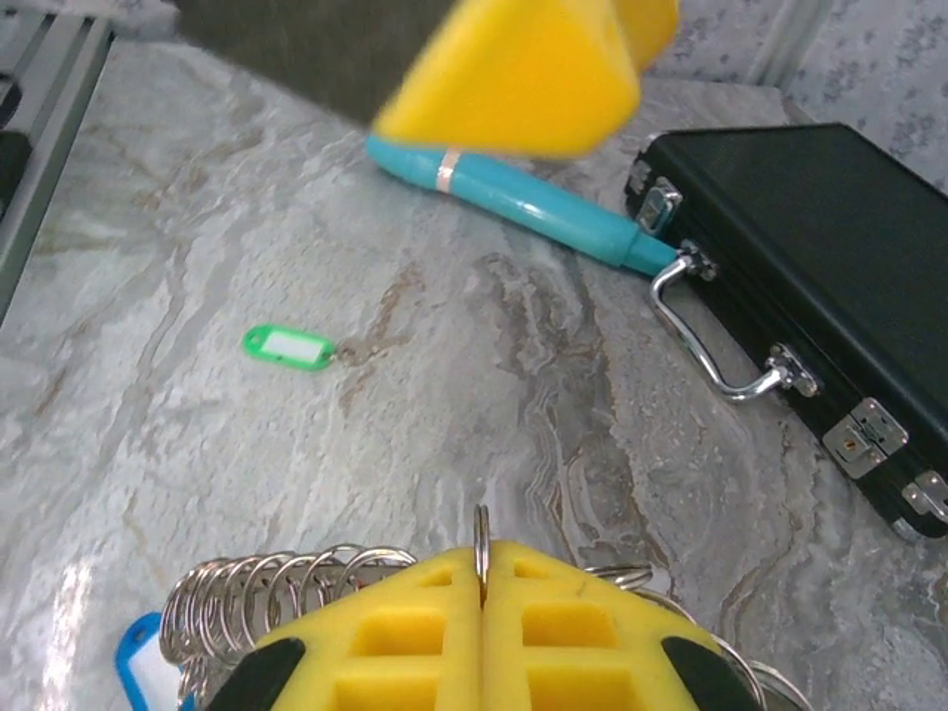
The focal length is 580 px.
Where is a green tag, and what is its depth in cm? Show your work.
Pixel: (268, 341)
Edge pixels: (244, 336), (332, 358)
Size in pixels = √((332 − 244)² + (358 − 336)²) = 91 px
Real size ≈ 4.9 cm
Distance from the camera = focal length × real size ÷ size in pixels = 580 × 4.9 ÷ 91 = 31.2 cm
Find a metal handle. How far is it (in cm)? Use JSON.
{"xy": [785, 374], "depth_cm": 31.8}
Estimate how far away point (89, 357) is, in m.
0.288
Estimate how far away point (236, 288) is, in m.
0.334
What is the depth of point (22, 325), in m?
0.294
